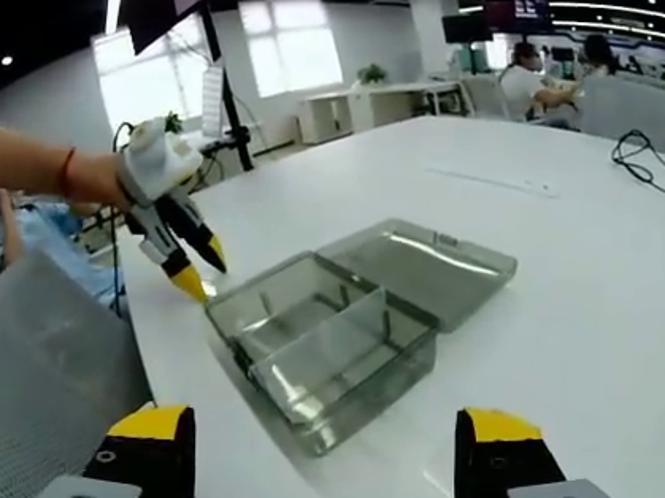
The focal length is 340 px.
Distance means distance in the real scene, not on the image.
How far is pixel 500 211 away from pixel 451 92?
156.09 inches

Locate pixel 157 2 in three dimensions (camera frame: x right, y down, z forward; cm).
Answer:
(-55.9, -81.5, 76.1)

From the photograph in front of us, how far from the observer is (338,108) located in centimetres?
470.5

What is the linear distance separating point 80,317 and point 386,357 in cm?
30.8

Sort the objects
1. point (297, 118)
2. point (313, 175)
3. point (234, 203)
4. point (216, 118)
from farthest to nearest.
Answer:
point (297, 118), point (216, 118), point (313, 175), point (234, 203)

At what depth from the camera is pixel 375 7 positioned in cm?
520.9

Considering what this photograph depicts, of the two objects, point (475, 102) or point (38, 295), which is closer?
point (38, 295)

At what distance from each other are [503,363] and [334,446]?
0.136 metres

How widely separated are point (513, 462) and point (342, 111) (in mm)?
5096

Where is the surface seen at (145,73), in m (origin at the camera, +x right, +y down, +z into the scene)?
(-2.693, -2.587, 3.841)

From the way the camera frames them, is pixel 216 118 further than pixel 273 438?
Yes

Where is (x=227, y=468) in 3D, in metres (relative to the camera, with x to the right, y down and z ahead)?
(-0.069, 0.145, 0.180)

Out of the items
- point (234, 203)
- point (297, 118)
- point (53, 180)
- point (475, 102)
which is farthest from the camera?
point (297, 118)

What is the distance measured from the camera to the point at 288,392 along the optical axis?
0.731 feet

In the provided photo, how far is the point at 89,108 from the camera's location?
354.9cm

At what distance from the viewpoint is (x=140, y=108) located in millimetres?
3961

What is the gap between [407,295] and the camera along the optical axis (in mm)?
270

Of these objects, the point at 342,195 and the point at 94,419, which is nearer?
the point at 94,419

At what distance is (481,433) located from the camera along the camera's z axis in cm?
10.9

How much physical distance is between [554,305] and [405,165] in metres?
0.483

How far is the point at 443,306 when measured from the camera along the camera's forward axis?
0.248 m

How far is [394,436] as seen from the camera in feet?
0.611

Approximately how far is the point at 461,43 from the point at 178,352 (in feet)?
12.969
